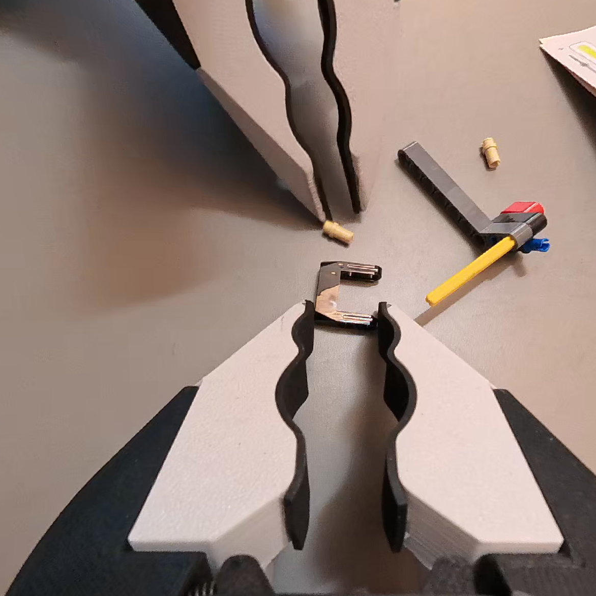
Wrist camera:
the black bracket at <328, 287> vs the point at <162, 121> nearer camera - the black bracket at <328, 287>
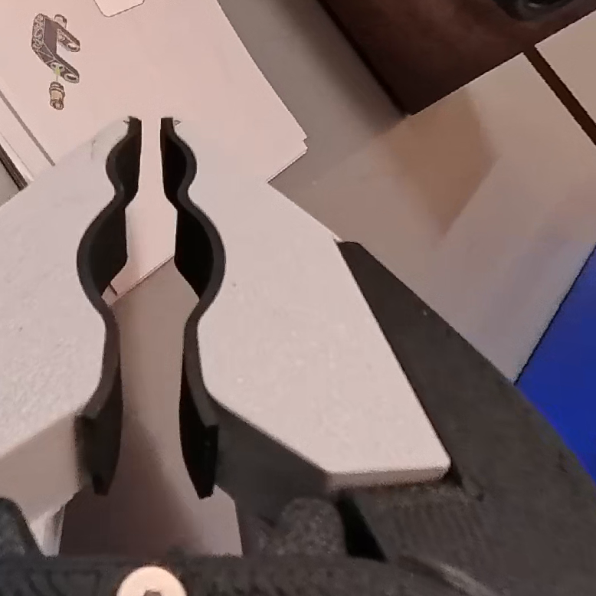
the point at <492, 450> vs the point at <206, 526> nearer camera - the point at <492, 450>
